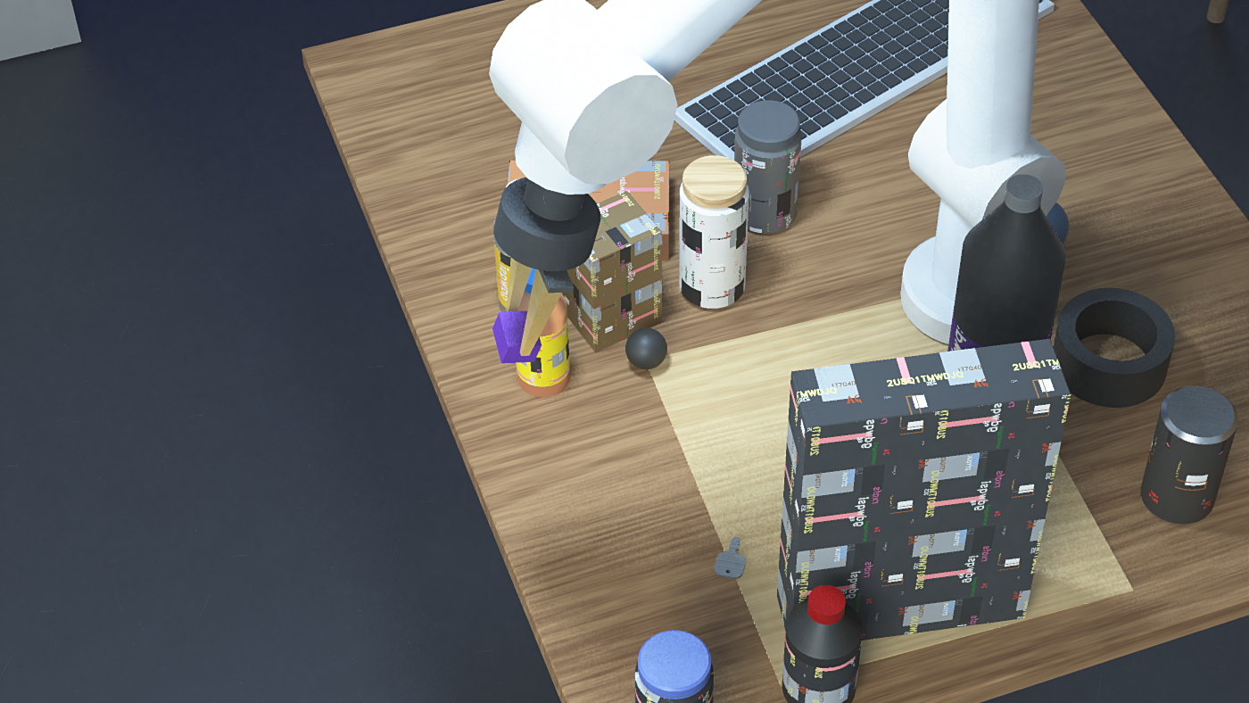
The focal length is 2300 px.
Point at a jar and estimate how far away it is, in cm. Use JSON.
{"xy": [713, 231], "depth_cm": 215.2}
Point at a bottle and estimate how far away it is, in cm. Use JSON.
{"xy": [822, 649], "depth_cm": 186.1}
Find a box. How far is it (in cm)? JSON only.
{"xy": [618, 276], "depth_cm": 214.4}
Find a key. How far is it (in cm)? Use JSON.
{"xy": [730, 562], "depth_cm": 203.2}
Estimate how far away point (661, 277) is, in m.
2.180
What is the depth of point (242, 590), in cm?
296.8
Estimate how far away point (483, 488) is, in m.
2.097
